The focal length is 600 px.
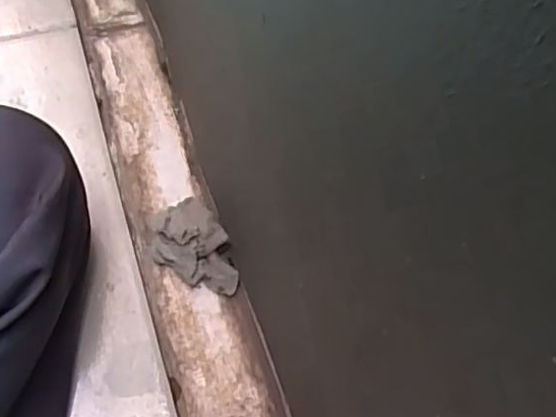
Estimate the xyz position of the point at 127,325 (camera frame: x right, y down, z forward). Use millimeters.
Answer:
(-112, 84, 451)

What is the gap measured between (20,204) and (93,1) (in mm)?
317

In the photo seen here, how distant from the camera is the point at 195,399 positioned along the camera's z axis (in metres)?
0.460

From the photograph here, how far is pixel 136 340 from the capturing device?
17.61 inches

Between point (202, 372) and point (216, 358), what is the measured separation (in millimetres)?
15

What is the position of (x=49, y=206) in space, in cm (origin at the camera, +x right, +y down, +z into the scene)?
(-13.3, -0.2, 34.5)

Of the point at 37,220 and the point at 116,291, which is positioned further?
the point at 116,291

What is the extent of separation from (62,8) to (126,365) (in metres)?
0.337

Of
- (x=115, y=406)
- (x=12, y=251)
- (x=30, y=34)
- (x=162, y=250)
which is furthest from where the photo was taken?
(x=30, y=34)

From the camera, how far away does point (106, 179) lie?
499mm

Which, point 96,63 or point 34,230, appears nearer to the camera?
point 34,230

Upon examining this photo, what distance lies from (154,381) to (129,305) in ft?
0.189

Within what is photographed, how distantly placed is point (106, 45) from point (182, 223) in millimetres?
216

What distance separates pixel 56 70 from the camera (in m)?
0.526

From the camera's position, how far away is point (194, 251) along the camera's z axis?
0.470 meters

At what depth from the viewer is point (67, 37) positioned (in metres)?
0.541

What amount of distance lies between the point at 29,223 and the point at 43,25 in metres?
0.286

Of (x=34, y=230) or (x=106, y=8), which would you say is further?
(x=106, y=8)

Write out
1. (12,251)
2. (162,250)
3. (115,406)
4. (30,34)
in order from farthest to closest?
(30,34) → (162,250) → (115,406) → (12,251)

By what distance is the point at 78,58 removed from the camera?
53.5cm

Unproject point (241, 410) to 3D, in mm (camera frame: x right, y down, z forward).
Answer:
(-28, 145, 461)

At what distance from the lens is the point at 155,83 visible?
0.556m

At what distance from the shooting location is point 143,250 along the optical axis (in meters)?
0.488
